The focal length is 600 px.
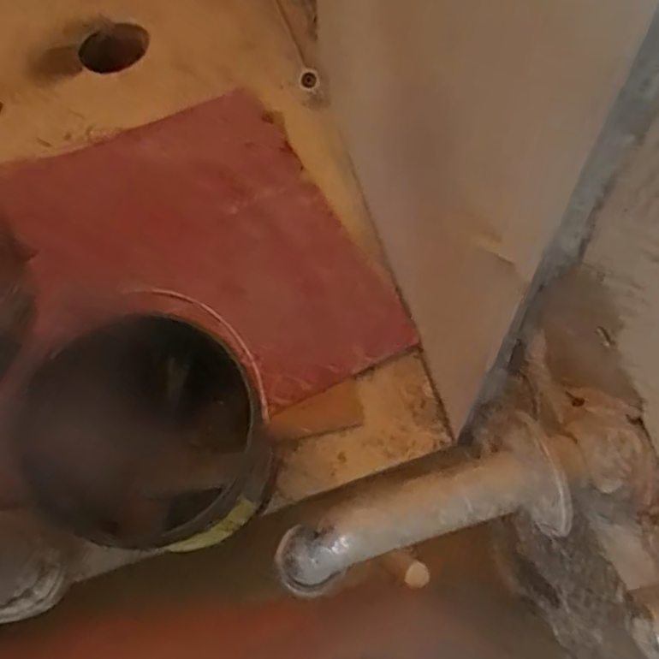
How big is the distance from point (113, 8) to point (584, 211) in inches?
39.35

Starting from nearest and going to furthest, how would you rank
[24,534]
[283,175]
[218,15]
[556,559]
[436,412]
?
1. [556,559]
2. [24,534]
3. [436,412]
4. [283,175]
5. [218,15]

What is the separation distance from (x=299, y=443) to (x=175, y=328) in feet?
0.607

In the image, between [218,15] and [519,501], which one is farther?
[218,15]

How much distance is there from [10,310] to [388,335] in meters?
0.427

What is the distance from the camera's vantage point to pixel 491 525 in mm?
600

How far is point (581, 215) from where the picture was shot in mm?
323

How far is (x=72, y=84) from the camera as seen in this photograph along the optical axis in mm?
935

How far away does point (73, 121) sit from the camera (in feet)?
2.985

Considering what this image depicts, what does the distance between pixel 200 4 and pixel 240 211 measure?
0.485 meters

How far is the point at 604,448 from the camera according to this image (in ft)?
1.070

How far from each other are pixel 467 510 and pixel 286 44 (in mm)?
852

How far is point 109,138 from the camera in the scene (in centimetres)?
87.8

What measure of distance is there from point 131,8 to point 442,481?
3.394 feet

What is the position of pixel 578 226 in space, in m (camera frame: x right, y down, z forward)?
(0.137, -0.057, 0.330)

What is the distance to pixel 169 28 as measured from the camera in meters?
1.024

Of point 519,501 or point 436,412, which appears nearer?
point 519,501

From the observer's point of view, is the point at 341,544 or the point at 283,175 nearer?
the point at 341,544

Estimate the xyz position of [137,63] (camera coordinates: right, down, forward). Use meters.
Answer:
(-0.313, -0.432, 0.974)

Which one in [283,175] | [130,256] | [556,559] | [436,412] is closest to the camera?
[556,559]

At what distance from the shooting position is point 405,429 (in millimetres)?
652

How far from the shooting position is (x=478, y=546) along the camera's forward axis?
1.979ft

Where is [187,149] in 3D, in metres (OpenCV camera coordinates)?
(-0.199, -0.252, 0.839)
